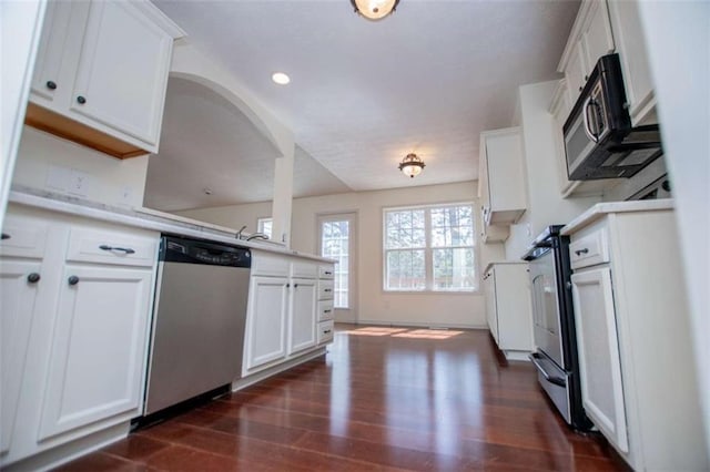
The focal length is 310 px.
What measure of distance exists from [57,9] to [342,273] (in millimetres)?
5029

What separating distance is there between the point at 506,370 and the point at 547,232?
139 cm

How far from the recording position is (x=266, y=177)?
552 cm

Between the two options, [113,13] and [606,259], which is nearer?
[606,259]

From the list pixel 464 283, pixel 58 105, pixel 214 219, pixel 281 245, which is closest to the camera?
pixel 58 105

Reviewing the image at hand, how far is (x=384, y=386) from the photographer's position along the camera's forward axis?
2.04 meters

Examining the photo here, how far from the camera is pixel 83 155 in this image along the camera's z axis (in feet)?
5.74

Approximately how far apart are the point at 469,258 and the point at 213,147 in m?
4.41

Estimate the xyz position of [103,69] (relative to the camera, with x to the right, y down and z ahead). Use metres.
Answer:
(-1.32, -0.87, 1.63)

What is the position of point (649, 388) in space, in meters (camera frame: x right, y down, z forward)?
(0.95, 0.49, 1.01)

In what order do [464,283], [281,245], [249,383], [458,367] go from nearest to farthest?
[249,383]
[458,367]
[281,245]
[464,283]

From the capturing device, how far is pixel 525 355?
2.81 m

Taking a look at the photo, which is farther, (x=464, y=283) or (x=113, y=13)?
(x=464, y=283)

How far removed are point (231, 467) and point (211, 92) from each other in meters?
2.75

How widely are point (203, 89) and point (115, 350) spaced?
7.44 ft

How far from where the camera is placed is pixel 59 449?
110 cm

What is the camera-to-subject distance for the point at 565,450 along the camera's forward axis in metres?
1.24

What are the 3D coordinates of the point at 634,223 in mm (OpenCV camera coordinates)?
(982, -45, 1094)

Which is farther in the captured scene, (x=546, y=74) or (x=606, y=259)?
(x=546, y=74)

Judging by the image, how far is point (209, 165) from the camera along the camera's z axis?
203 inches

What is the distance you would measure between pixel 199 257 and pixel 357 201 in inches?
180

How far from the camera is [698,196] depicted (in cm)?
36

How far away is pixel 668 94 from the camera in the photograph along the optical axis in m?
0.40
